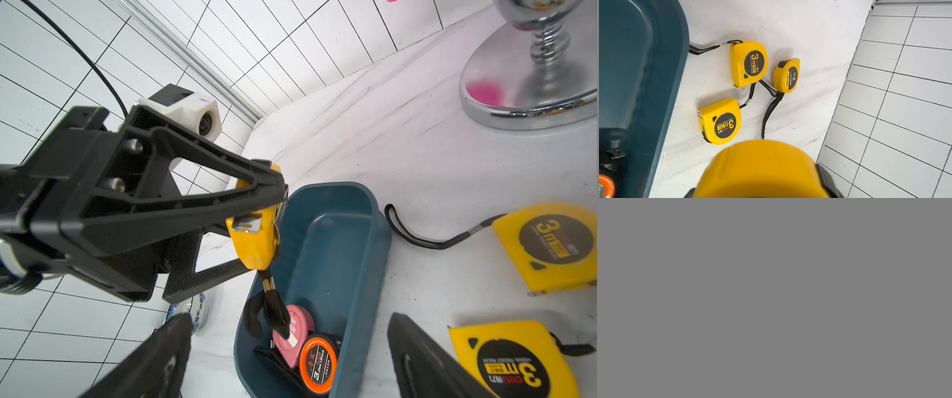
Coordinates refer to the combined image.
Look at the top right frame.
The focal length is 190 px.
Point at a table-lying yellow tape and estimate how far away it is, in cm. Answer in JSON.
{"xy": [750, 64], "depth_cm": 27.0}
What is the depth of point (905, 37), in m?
0.551
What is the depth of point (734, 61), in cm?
26.1
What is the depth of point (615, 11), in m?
0.173
